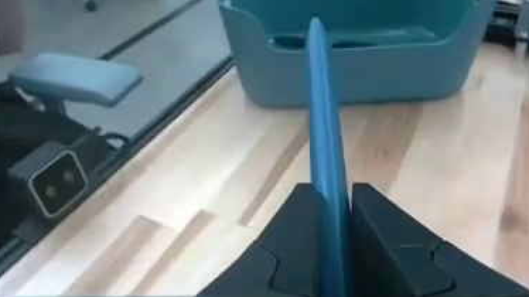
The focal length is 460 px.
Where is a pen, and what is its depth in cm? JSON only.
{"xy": [318, 103], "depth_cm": 13.0}
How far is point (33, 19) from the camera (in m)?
2.82
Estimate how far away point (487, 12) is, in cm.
42.4
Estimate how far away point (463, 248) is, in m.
0.34
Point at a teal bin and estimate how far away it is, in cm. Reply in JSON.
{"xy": [357, 20], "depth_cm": 58.6}
